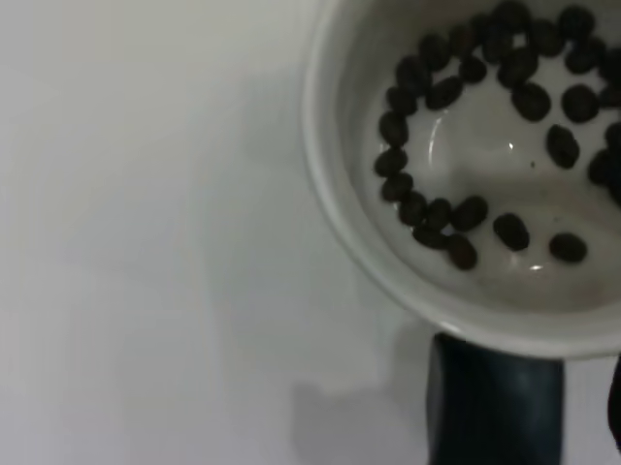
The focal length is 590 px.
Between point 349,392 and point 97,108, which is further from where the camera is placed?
point 97,108

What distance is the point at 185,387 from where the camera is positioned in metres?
0.219

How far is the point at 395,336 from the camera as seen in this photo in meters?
0.199

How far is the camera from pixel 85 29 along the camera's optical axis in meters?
0.229

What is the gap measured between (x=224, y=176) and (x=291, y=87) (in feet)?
0.131

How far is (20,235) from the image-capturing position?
0.239 m

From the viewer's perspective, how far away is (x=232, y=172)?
0.216 metres

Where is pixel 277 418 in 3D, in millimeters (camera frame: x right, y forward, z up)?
(-14, 210, -63)

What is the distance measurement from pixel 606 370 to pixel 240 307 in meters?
0.121

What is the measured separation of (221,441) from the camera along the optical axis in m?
0.215

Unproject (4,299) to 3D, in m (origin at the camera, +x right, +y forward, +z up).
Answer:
(-0.125, 0.241, -0.024)

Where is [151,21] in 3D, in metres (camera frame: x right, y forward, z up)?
(-0.061, 0.223, 0.081)

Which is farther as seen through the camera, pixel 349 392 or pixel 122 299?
pixel 122 299

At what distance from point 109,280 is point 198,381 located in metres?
0.053

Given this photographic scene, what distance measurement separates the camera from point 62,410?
235mm

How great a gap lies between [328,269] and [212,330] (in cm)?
4.9

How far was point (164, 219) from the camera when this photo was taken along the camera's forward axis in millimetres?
223

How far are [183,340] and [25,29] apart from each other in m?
0.138

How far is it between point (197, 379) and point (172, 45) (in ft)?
0.405

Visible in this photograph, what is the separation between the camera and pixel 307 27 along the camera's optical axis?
20.9 cm
